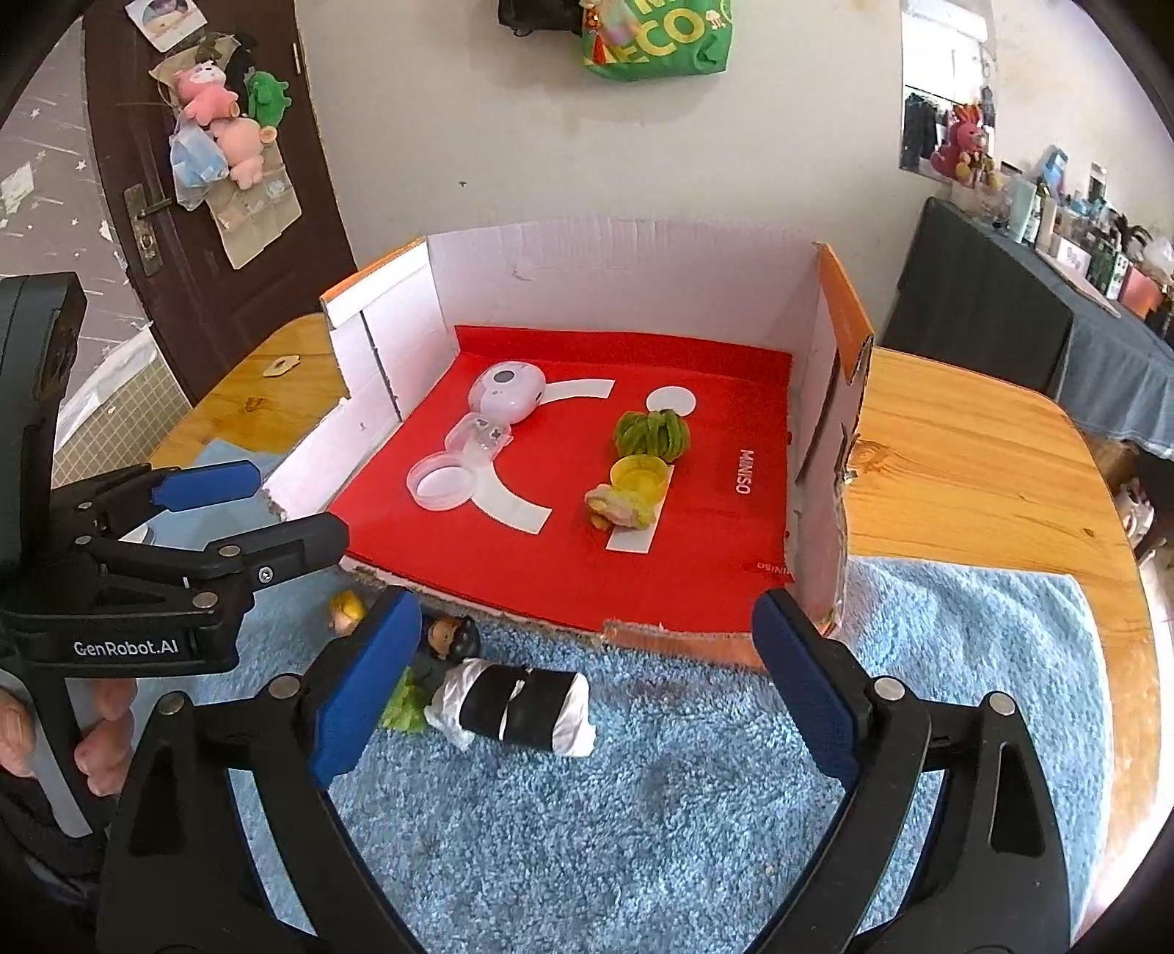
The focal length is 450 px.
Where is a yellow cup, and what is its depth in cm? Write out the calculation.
Location: (642, 475)
Endpoints: (616, 462), (666, 487)
Apparent size = sqrt((666 - 616)^2 + (487 - 462)^2) = 56 px
True size ≈ 3.0 cm
Depth = focal length * true size / apparent size = 450 * 3.0 / 56 = 24.1 cm
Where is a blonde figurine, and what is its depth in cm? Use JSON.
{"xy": [348, 607], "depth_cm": 18.9}
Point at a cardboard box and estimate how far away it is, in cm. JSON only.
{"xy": [768, 289], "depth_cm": 24.6}
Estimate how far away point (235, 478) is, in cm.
17.3
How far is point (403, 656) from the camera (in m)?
0.097
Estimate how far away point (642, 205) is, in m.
1.076
